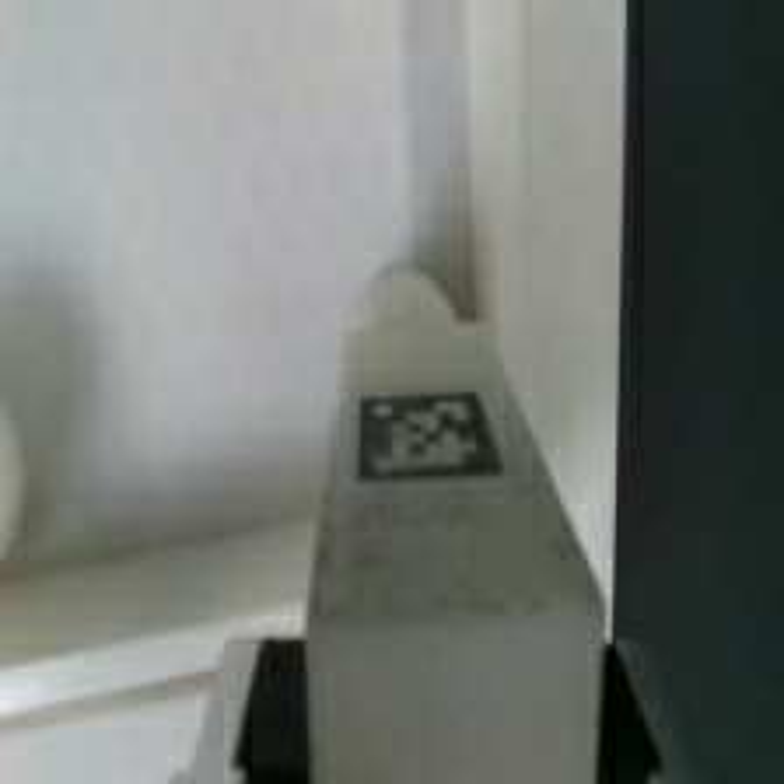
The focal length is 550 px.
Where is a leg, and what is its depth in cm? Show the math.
Location: (435, 526)
Endpoints: (320, 526), (572, 526)
Apparent span = 572 − 320 = 252 px
Real span ≈ 3.2 cm
Distance = focal length × real span / apparent span = 550 × 3.2 / 252 = 7.0 cm
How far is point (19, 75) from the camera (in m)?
0.125
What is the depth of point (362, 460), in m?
0.075
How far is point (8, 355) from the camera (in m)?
0.136
